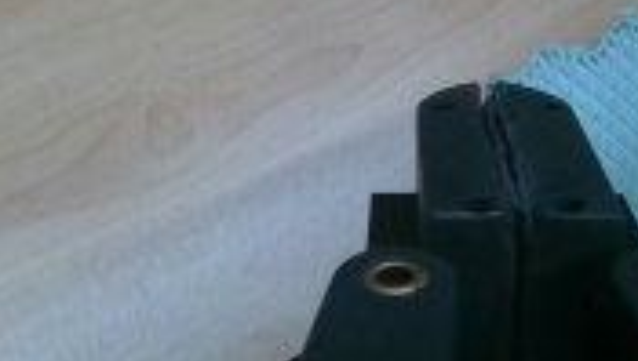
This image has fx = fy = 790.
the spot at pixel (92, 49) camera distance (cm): 20.8
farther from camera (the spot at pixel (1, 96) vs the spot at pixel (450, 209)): spot at pixel (1, 96)
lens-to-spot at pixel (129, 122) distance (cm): 20.0
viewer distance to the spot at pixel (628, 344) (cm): 6.5
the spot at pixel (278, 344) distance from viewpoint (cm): 17.9
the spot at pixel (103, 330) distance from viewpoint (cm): 17.5
